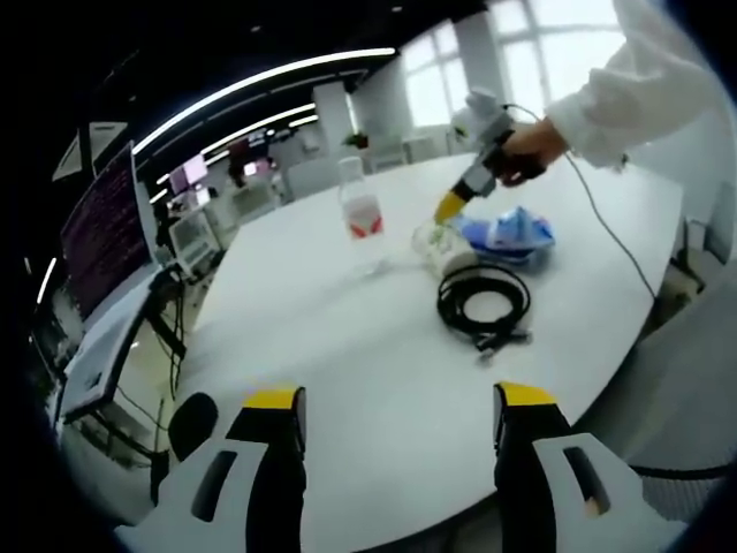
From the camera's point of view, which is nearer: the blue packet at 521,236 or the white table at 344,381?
Looks like the white table.
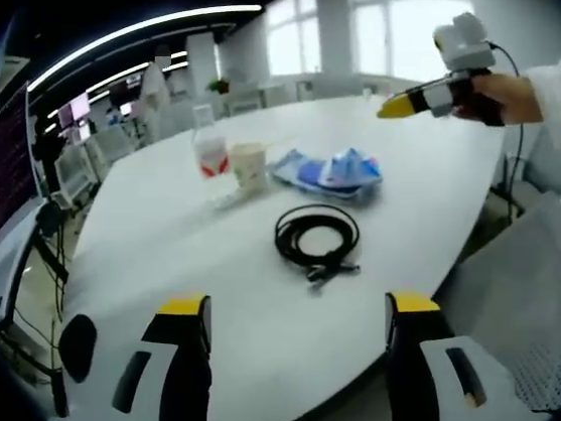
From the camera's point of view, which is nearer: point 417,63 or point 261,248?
Looks like point 261,248.
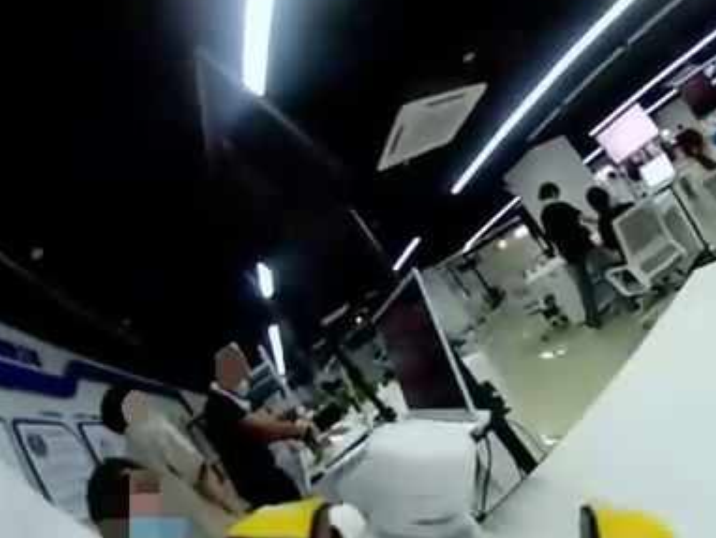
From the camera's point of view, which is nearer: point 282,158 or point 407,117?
Looks like point 282,158.
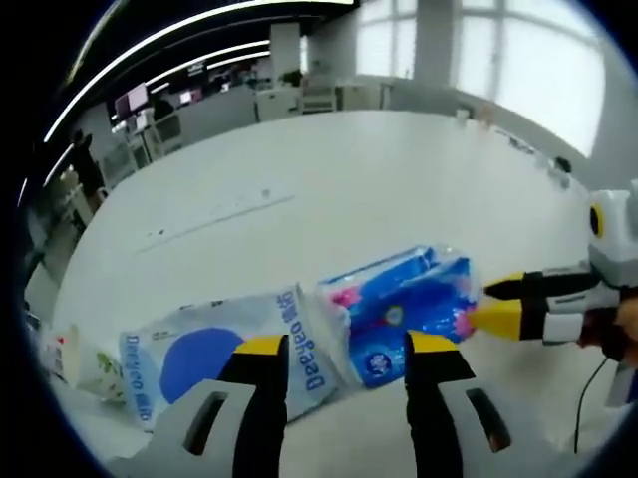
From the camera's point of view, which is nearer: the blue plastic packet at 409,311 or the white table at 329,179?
Looks like the blue plastic packet.
